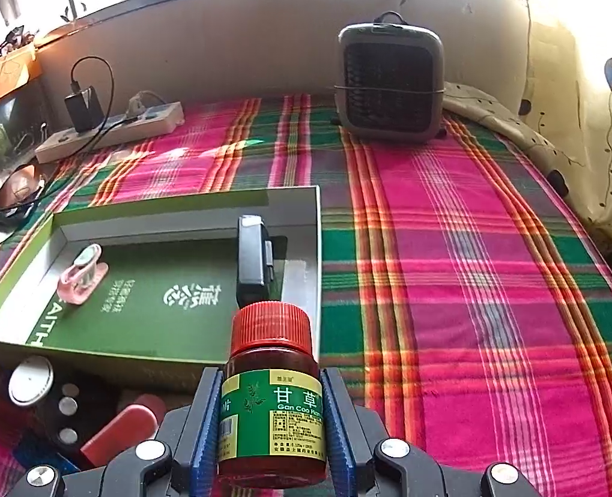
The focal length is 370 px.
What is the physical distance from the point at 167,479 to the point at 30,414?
18.3 cm

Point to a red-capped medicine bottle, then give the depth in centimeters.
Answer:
[273,400], 9.2 centimeters

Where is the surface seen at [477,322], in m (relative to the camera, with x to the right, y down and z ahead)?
(0.107, 0.043, 0.209)

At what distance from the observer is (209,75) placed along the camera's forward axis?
1.874ft

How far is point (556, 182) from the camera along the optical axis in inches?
15.66

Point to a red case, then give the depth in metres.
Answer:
[120, 427], 0.139 metres

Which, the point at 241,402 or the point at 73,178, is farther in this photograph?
the point at 73,178

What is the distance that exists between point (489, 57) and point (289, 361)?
1.968 ft

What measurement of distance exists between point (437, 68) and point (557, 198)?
17.9 cm

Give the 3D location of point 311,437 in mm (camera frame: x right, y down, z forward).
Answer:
(2, 49, 88)

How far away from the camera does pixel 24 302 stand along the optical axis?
0.778 ft

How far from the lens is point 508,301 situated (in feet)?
0.72

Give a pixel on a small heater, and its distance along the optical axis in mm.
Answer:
[390, 85], 361 mm

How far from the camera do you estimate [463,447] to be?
15.1 centimetres

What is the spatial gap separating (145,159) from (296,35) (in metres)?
0.31

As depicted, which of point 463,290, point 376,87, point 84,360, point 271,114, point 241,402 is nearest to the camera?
point 241,402

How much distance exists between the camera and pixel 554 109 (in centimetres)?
45.0

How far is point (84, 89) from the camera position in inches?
18.24

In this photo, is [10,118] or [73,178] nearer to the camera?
[73,178]

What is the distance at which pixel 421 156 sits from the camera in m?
0.38
